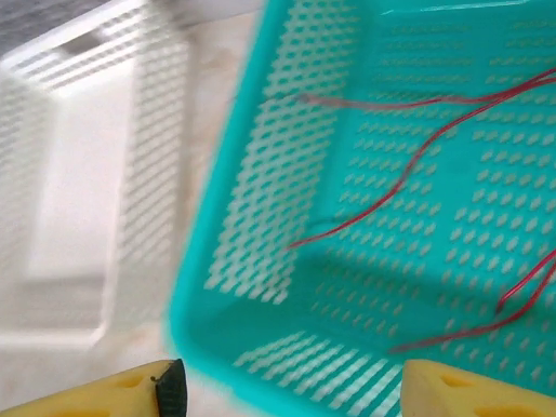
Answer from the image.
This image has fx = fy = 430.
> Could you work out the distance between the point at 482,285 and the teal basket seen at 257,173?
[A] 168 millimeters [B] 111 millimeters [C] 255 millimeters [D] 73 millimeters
A
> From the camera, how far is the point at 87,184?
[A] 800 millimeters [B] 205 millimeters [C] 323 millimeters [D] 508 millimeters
D
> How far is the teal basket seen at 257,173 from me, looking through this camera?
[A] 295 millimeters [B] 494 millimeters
A
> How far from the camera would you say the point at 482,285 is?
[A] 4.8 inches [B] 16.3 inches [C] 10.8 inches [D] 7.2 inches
C
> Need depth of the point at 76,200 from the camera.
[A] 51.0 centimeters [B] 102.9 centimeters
A
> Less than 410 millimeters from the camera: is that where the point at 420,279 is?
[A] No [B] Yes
B
